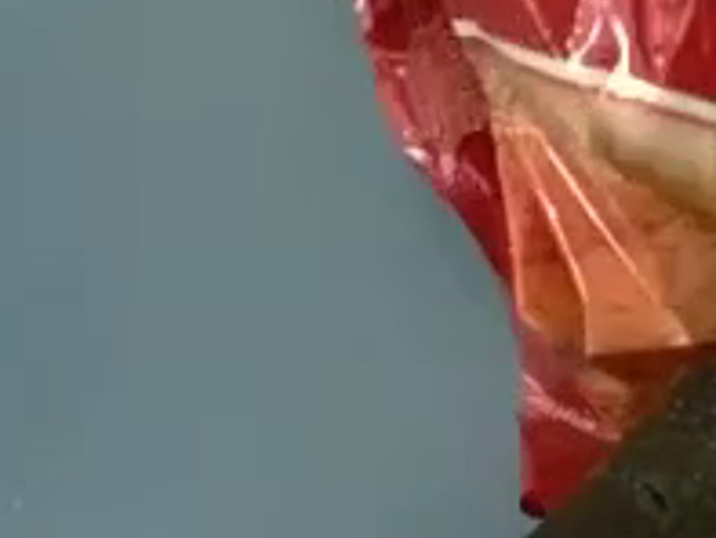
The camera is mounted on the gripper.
From the lens, the spot at pixel (x=74, y=103) is about 15.1 cm away.
The distance from the camera to the spot at pixel (x=674, y=267) is 9.3 cm.
Out of the spot at pixel (x=332, y=288) and the spot at pixel (x=532, y=379), the one further from the camera is the spot at pixel (x=332, y=288).
The depth offset of the spot at pixel (x=372, y=485) relative to the spot at pixel (x=532, y=118) is 2.4 cm.
A string stretched from the spot at pixel (x=372, y=485) to the spot at pixel (x=532, y=118) would measure 4.3 cm.
The image puts the spot at pixel (x=23, y=401) at a depth of 14.0 cm.
